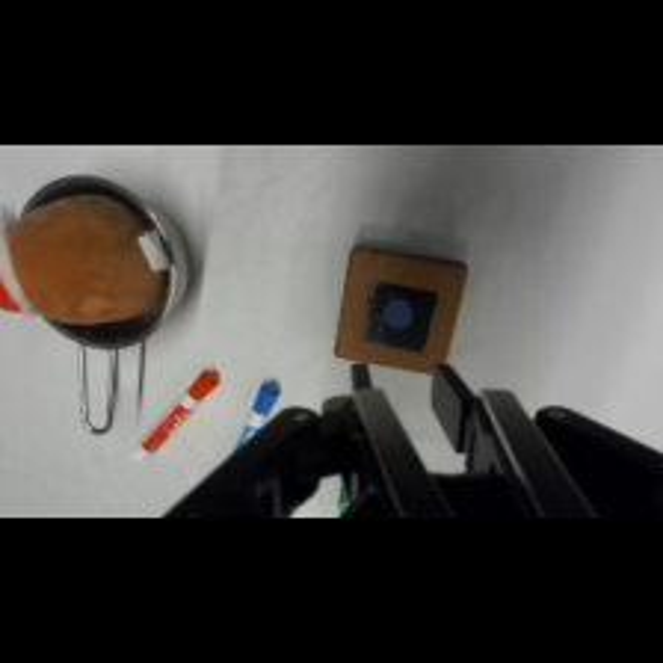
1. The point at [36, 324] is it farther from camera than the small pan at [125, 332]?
Yes.
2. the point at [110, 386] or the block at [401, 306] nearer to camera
The block at [401, 306].
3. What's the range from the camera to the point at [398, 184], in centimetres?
28.3 centimetres.
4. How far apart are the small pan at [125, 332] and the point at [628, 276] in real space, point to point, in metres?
0.404 metres.
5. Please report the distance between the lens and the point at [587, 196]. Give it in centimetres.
27.1 centimetres.
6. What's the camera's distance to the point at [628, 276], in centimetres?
28.1 centimetres.
